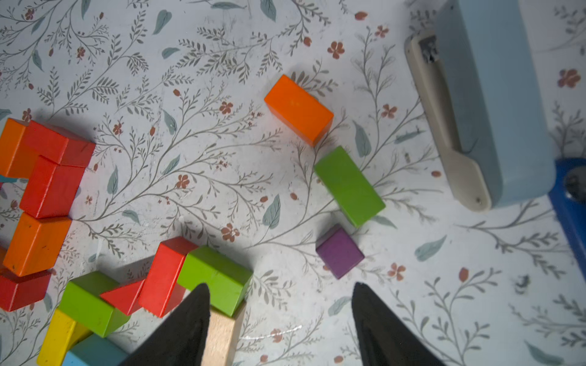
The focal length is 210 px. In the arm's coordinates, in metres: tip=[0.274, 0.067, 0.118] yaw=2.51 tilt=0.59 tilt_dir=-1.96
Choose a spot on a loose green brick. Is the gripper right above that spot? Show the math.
Loose green brick: pixel (349, 185)
Going straight down, the gripper lands at: (302, 247)
Error right in the picture: about 0.042 m
Error up in the picture: about 0.054 m
Picture right, in the arm's axes = (cos(yaw), sin(yaw)) = (cos(2.51), sin(2.51)) = (-0.807, 0.590)
Picture up, in the arm's axes = (-sin(yaw), cos(yaw)) = (-0.590, -0.807)
Move = error right * picture right + error up * picture up = 0.042 * (-0.807, 0.590) + 0.054 * (-0.590, -0.807) = (-0.066, -0.019) m
New position = tip + move = (0.274, 0.067) + (-0.066, -0.019) = (0.208, 0.048) m
Length of the move = sqrt((-0.066)^2 + (-0.019)^2) = 0.069 m
Lined up (within 0.02 m)? 0.069 >= 0.02, so no
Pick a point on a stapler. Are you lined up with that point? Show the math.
Stapler: pixel (488, 104)
Going straight down, the gripper lands at: (302, 247)
Error right in the picture: about 0.129 m
Error up in the picture: about 0.102 m
Picture right, in the arm's axes = (cos(yaw), sin(yaw)) = (cos(2.51), sin(2.51)) = (-0.807, 0.590)
Picture up, in the arm's axes = (-sin(yaw), cos(yaw)) = (-0.590, -0.807)
Move = error right * picture right + error up * picture up = 0.129 * (-0.807, 0.590) + 0.102 * (-0.590, -0.807) = (-0.164, -0.006) m
New position = tip + move = (0.274, 0.067) + (-0.164, -0.006) = (0.110, 0.061) m
Length of the move = sqrt((-0.164)^2 + (-0.006)^2) = 0.164 m
Lined up (within 0.02 m)? 0.164 >= 0.02, so no
